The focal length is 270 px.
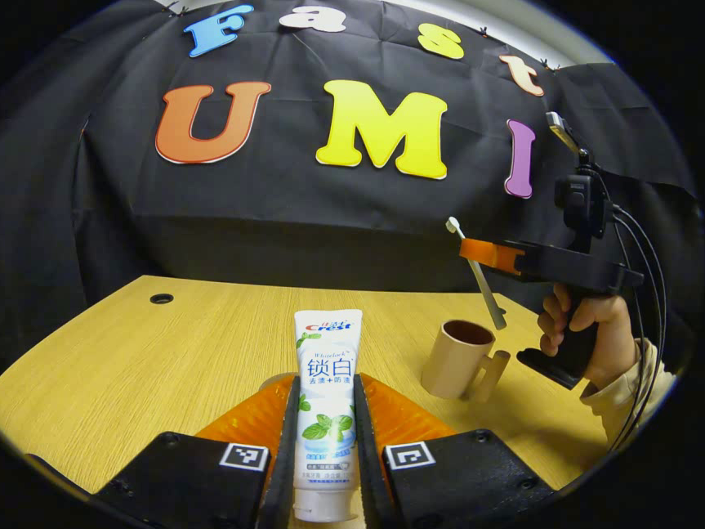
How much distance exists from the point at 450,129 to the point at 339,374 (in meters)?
0.749

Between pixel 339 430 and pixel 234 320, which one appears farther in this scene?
pixel 234 320

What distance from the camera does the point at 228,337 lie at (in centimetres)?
35.2

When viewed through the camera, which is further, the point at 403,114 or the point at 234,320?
the point at 403,114

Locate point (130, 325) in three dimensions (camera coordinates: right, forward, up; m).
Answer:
(-0.362, 0.302, -0.111)

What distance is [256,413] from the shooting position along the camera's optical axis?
0.292 feet

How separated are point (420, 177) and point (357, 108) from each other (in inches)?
10.22

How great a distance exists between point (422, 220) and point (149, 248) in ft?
2.273

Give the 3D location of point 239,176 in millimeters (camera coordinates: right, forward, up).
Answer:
(-249, 519, 229)

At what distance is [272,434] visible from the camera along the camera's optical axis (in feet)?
0.246

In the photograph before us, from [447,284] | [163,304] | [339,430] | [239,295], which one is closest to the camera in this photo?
[339,430]

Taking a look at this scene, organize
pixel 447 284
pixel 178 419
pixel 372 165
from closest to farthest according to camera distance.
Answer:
pixel 178 419
pixel 372 165
pixel 447 284

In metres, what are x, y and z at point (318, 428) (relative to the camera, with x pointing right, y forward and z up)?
(-0.013, 0.092, -0.080)

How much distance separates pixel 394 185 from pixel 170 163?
548mm

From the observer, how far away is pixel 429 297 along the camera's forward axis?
0.674 metres

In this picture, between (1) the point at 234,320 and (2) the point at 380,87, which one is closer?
(1) the point at 234,320

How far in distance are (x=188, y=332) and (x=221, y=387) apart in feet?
0.493

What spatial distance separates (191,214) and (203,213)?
0.031m

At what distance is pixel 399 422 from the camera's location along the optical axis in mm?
85

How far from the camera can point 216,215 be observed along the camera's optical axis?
1.705 ft

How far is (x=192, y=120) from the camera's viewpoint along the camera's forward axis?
17.67 inches

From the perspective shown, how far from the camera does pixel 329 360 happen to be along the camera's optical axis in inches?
4.97

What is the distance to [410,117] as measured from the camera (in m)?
0.581
